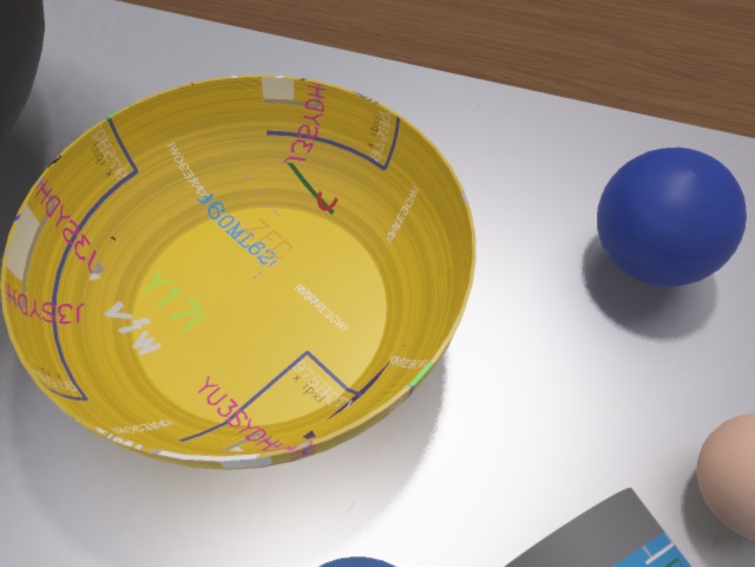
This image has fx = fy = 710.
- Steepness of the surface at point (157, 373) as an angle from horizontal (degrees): 0
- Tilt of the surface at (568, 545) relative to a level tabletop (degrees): 13
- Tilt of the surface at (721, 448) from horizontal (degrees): 63
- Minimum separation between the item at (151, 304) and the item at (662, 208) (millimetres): 62
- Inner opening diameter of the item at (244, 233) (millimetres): 162
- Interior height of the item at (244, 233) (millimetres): 50
